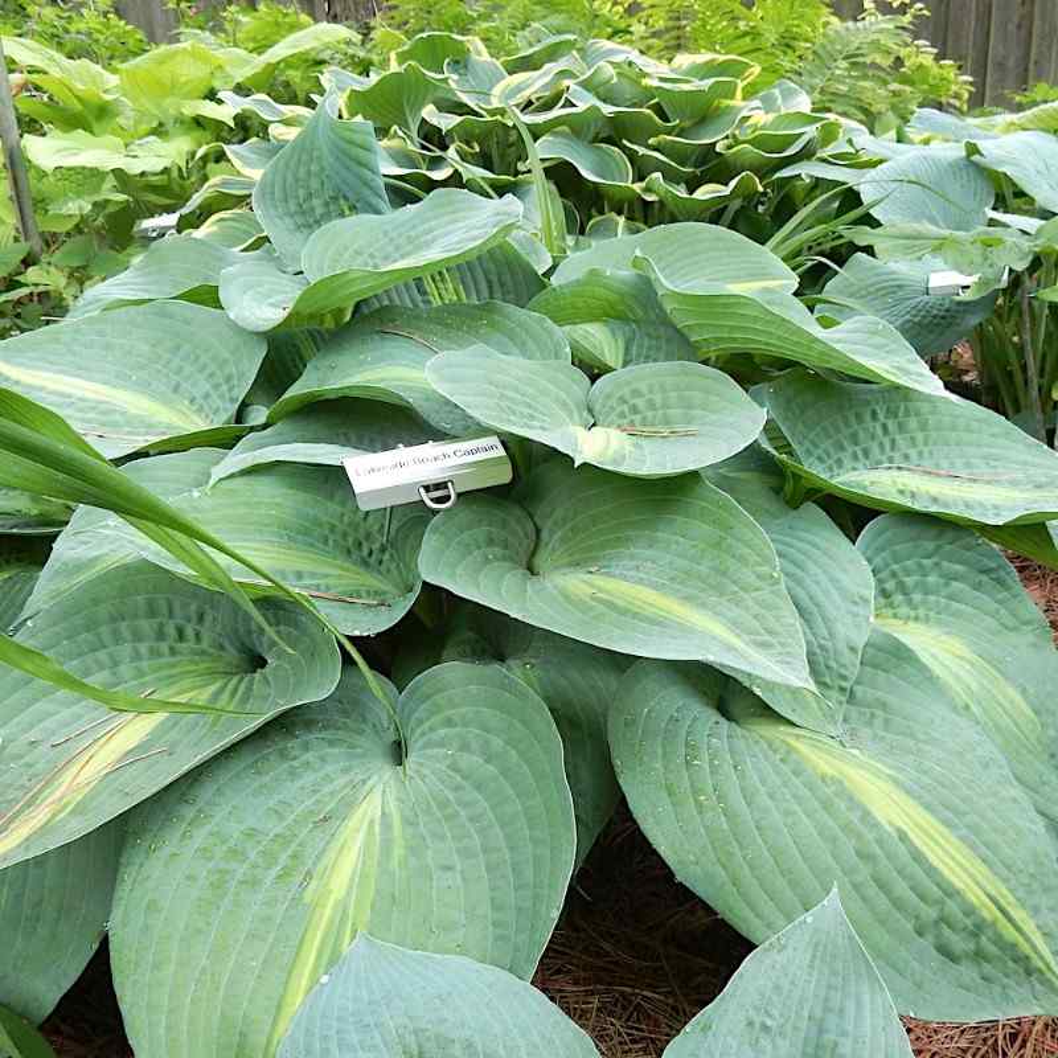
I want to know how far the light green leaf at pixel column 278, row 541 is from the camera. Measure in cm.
84.8cm
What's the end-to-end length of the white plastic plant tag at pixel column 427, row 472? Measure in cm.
8.6cm
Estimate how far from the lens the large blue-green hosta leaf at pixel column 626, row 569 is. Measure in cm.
82.0cm
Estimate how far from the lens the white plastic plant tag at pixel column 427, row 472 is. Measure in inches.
33.3in
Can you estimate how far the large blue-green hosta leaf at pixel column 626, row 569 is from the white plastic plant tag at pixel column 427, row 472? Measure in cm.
12.0cm
